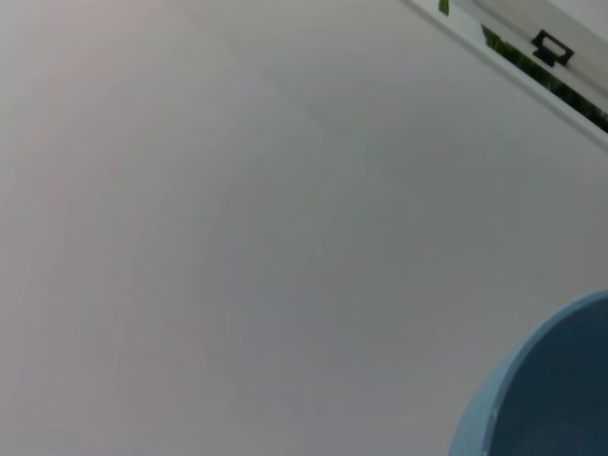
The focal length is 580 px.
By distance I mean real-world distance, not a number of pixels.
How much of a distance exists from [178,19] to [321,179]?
0.27 meters

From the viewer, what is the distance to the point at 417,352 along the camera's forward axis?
18.90 inches

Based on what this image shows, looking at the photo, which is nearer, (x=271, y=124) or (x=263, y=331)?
(x=263, y=331)

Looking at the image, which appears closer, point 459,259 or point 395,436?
point 395,436

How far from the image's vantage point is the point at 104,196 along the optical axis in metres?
0.47

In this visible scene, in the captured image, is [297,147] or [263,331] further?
[297,147]

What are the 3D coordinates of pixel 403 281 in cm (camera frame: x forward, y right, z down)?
(52.9, 9.7, 4.7)

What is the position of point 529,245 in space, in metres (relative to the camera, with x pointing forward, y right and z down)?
(0.660, 0.262, 0.017)

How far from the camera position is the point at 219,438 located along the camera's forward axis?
379 mm

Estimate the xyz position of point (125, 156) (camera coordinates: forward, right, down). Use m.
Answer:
(0.507, -0.150, -0.065)

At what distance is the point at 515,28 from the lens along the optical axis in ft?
6.42

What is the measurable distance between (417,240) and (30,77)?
0.39 m

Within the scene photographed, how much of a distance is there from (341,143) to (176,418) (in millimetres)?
375

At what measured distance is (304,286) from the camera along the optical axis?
0.48 m

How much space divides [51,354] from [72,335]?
0.059 ft

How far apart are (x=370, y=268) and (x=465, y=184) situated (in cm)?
24.2

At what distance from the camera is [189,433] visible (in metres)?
0.38

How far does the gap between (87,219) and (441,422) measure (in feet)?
1.02

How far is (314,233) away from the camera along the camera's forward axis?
0.53 metres

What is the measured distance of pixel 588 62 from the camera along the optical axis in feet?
6.25

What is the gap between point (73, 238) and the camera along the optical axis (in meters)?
0.44
